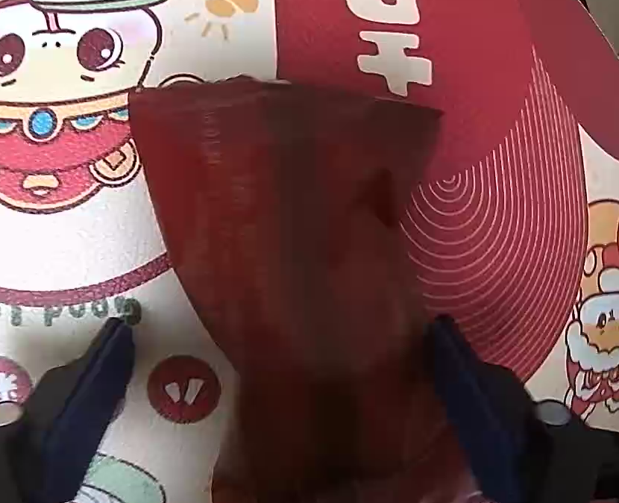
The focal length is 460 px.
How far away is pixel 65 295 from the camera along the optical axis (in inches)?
4.62

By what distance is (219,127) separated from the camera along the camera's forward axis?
107 mm

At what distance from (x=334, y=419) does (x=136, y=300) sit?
64 millimetres

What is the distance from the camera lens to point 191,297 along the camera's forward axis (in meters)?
0.121

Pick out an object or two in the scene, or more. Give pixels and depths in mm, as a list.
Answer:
- dark red translucent wrapper (303,270): 101 mm
- round red cartoon-print tabletop (57,180): 116 mm

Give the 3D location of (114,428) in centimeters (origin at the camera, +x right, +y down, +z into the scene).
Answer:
(-5.7, 5.5, 12.2)

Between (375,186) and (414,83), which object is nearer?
(375,186)

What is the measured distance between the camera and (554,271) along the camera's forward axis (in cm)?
17.2

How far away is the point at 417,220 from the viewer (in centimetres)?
15.0

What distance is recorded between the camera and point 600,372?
0.608 ft

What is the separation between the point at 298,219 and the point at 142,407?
0.245 feet

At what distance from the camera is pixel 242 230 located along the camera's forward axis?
0.336 feet

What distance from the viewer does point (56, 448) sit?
2.74 inches

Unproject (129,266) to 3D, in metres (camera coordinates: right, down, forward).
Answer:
(-0.051, 0.005, 0.123)

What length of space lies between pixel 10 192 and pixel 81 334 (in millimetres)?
46

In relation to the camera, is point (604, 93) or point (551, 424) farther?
point (604, 93)

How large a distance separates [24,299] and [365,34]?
139 mm

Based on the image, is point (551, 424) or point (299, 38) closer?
point (551, 424)
